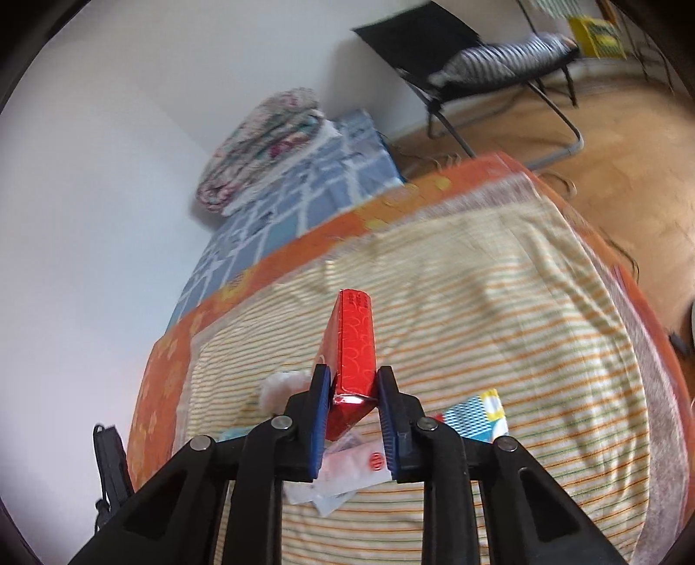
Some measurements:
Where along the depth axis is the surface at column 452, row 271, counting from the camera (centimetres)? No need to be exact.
Close to 26 cm.
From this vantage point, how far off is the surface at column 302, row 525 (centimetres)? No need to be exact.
Around 18 cm.
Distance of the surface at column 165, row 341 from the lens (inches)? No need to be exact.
About 28 in.
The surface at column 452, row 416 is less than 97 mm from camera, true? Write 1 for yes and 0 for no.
0
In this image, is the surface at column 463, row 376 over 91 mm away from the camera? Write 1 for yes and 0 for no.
1
